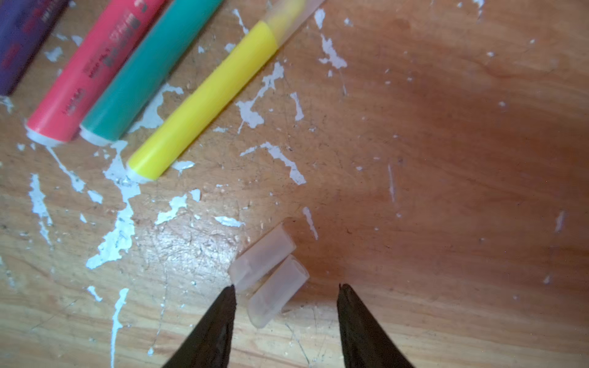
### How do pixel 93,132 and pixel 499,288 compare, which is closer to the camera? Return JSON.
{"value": "pixel 93,132"}

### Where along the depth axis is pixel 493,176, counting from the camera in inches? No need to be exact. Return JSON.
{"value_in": 5}

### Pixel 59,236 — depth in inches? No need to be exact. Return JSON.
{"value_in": 5}

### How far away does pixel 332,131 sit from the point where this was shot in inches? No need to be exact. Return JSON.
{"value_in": 5}

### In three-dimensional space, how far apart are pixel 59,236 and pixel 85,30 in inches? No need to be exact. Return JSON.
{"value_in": 4}

